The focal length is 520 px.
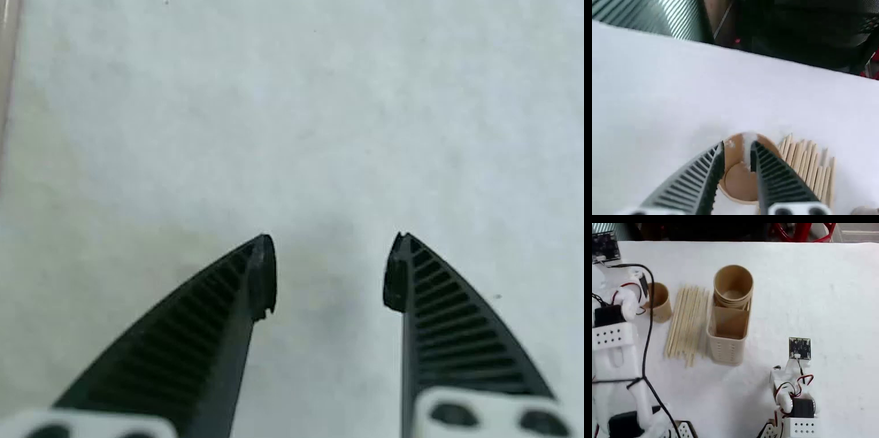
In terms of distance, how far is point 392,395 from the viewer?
192mm

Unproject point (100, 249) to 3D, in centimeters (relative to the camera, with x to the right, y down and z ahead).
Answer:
(-6.9, 1.1, 19.2)

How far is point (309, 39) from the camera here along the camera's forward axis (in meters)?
0.202

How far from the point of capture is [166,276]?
19.2cm

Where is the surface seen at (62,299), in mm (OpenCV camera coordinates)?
(-81, 28, 190)

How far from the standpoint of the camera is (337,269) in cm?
19.6

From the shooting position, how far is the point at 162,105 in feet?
0.646

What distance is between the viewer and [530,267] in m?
0.199

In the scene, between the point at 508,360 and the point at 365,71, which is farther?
the point at 365,71

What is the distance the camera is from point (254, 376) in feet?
0.625

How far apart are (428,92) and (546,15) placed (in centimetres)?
6.0

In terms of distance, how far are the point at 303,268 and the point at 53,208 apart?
93 millimetres

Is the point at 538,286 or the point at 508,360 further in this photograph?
the point at 538,286

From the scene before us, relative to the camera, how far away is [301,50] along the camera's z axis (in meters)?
0.201

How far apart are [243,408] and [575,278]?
135 mm

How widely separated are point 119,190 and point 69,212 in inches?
0.74

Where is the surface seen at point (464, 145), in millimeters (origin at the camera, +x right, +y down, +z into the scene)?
(69, -29, 202)

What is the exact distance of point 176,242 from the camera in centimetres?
19.4

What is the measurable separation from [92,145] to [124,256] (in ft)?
0.140

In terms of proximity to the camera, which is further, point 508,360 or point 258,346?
point 258,346
